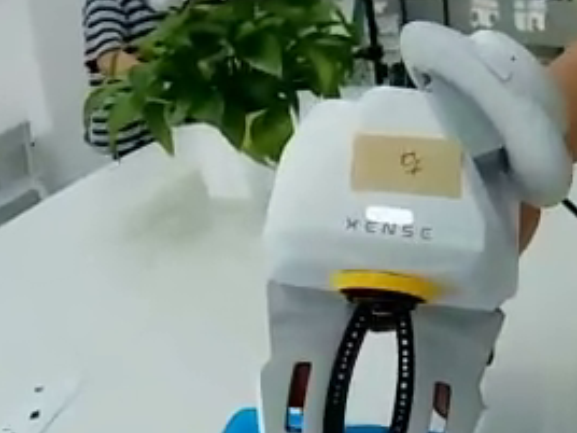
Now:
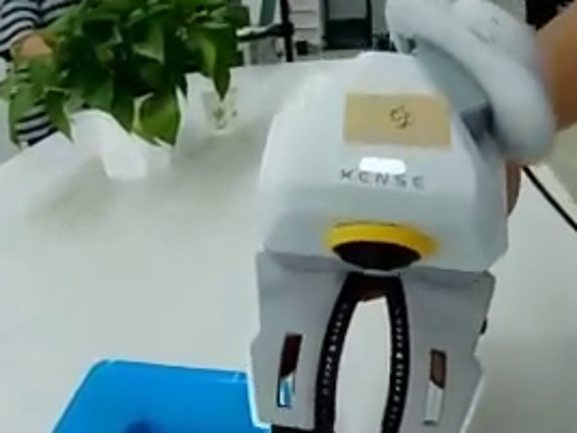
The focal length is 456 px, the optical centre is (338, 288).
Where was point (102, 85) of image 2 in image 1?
[210, 98]
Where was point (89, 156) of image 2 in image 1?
[187, 172]
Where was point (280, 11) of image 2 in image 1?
[369, 33]
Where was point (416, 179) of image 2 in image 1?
moved
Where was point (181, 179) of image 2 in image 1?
hidden
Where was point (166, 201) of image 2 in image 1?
hidden
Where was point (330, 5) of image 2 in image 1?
hidden
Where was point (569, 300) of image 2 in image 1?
out of view
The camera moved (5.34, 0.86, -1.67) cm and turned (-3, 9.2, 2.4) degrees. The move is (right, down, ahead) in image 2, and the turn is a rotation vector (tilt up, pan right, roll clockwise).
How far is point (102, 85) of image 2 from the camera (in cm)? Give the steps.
Same point in image 1: (210, 98)
Lens distortion: too large to triangulate
Depth by eye ≈ 48.1 cm
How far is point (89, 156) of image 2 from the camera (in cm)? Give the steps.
Same point in image 1: (187, 172)
Lens distortion: too large to triangulate
Depth by eye ≈ 78.9 cm
